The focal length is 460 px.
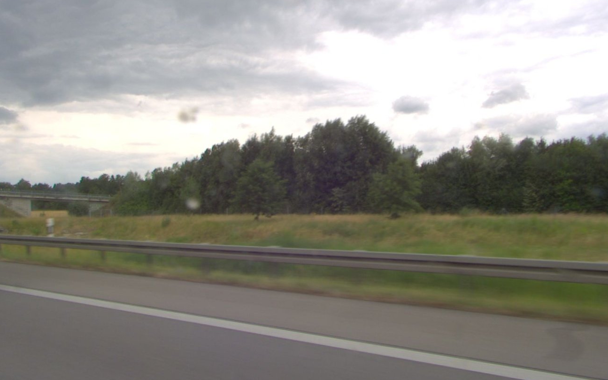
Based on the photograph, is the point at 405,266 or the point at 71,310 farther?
the point at 405,266

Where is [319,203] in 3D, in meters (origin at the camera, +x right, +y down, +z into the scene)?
(2.42, 2.05, 74.22)

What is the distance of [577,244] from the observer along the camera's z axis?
3592cm

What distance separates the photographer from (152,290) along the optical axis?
8724mm

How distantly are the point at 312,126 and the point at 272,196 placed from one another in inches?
1246

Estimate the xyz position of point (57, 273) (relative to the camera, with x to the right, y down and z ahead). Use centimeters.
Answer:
(-608, 197, 1128)

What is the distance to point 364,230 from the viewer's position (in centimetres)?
4006

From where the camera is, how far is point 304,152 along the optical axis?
245 ft

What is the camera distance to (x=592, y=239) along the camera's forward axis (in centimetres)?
3625

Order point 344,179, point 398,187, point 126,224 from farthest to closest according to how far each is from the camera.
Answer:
1. point 344,179
2. point 126,224
3. point 398,187

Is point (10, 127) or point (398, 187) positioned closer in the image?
point (10, 127)

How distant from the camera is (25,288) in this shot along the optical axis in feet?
29.4

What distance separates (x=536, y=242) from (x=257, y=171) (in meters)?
26.6

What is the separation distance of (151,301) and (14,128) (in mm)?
3824

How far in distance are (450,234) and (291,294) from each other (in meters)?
33.3

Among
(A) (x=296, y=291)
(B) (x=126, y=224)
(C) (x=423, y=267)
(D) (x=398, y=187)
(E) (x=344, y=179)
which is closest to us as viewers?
(C) (x=423, y=267)

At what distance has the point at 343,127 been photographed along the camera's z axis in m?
76.4

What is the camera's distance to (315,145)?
7292 centimetres

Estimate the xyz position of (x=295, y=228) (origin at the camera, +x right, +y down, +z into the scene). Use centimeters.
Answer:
(-73, 337, 4150)

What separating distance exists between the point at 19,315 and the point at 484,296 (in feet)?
25.6

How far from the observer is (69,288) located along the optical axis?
8.99m

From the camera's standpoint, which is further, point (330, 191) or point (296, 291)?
point (330, 191)

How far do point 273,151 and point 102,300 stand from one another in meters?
71.1
